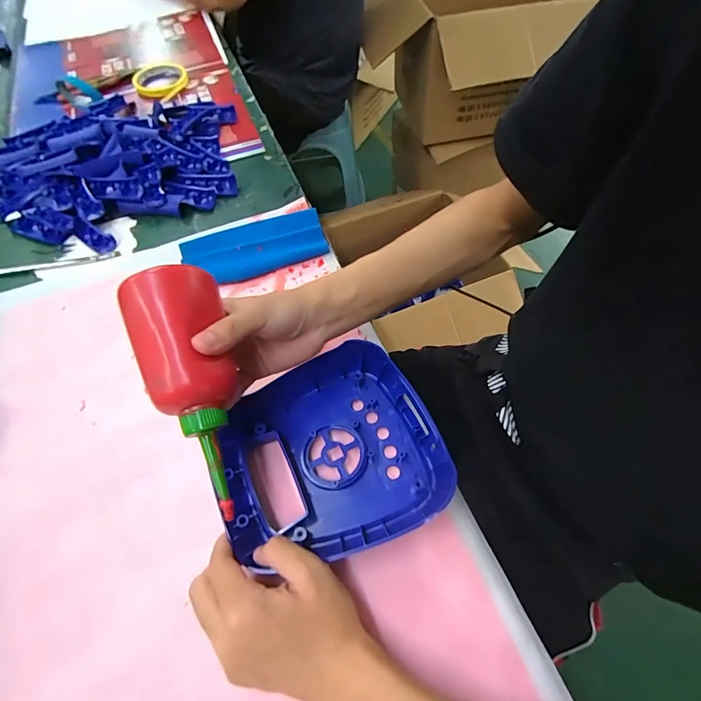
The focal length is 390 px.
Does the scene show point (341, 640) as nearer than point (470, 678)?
Yes

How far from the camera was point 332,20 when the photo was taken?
105.1 centimetres

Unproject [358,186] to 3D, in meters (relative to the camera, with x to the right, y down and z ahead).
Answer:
(0.031, -0.592, 1.450)

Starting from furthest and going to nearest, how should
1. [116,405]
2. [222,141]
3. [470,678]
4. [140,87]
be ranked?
[140,87]
[222,141]
[116,405]
[470,678]

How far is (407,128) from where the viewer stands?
1.34m

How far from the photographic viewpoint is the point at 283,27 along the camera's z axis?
98.9 centimetres

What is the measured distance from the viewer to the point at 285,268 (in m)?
0.47

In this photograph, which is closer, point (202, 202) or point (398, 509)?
point (398, 509)

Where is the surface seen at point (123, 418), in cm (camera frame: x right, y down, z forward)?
(-22.3, 6.8, 39.3)

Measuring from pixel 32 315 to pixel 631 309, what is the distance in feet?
1.97

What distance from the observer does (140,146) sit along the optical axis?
575 millimetres

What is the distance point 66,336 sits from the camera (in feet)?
1.48

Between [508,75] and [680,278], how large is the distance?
3.198ft

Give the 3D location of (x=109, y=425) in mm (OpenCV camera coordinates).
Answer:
(-232, 74, 386)

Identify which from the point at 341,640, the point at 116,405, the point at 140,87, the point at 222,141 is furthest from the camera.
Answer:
the point at 140,87

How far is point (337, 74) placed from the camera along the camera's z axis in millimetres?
1084

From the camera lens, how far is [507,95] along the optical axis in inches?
46.84

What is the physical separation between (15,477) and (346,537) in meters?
0.29

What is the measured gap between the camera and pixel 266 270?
47.4 cm

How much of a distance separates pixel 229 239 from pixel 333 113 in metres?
0.88

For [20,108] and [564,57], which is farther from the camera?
[20,108]

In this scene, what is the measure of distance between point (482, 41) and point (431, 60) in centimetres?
17.2

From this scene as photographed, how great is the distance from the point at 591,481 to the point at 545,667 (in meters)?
0.16
